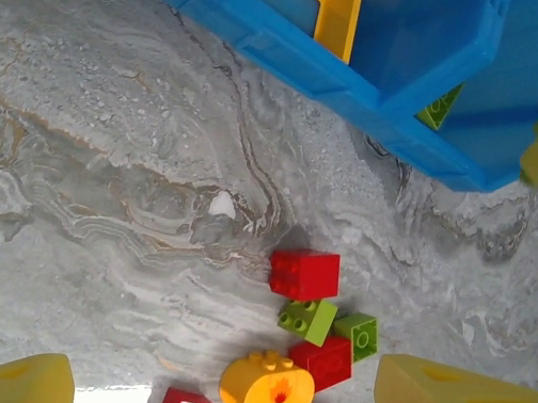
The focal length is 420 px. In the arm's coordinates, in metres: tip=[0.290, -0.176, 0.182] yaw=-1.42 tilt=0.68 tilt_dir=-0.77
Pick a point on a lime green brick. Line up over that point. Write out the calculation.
Lime green brick: pixel (309, 319)
Where the gripper would land: (63, 270)
Gap right in the image ≈ 0.162 m
Gap up in the image ≈ -0.048 m
Image right, in the arm's axes = (cos(yaw), sin(yaw)) = (cos(-1.42), sin(-1.42)) = (0.150, -0.989)
Image up, in the arm's axes = (-sin(yaw), cos(yaw)) = (0.989, 0.150)
Move = gap right * image right + gap up * image up = 0.162 * (0.150, -0.989) + (-0.048) * (0.989, 0.150) = (-0.023, -0.167) m
Goal = tip + move = (0.290, -0.176) + (-0.023, -0.167) = (0.267, -0.343) m
Distance to move = sqrt((-0.023)^2 + (-0.167)^2) = 0.169 m
Lined up before the move (within 0.02 m)? 0.169 >= 0.02, so no
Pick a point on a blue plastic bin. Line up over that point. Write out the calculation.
Blue plastic bin: pixel (433, 20)
Where the gripper would land: (63, 270)
Gap right in the image ≈ 0.217 m
Gap up in the image ≈ 0.155 m
Image right, in the arm's axes = (cos(yaw), sin(yaw)) = (cos(-1.42), sin(-1.42)) = (0.150, -0.989)
Image up, in the arm's axes = (-sin(yaw), cos(yaw)) = (0.989, 0.150)
Move = gap right * image right + gap up * image up = 0.217 * (0.150, -0.989) + 0.155 * (0.989, 0.150) = (0.186, -0.191) m
Goal = tip + move = (0.290, -0.176) + (0.186, -0.191) = (0.476, -0.367) m
Distance to move = sqrt(0.186^2 + (-0.191)^2) = 0.267 m
Lined up before the move (within 0.02 m)? 0.267 >= 0.02, so no
